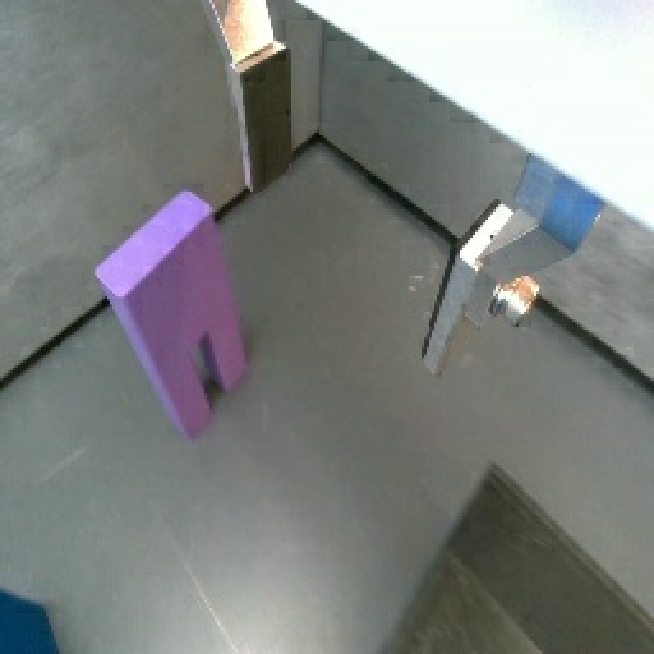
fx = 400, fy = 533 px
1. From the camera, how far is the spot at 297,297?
I'd estimate 29.4cm.
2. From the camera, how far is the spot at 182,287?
I'd estimate 19.1cm.
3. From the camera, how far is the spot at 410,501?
I'd estimate 22.2cm.
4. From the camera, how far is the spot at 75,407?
I'd estimate 25.7cm.
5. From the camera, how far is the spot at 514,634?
I'd estimate 18.5cm.
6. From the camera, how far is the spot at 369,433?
I'd estimate 24.2cm.
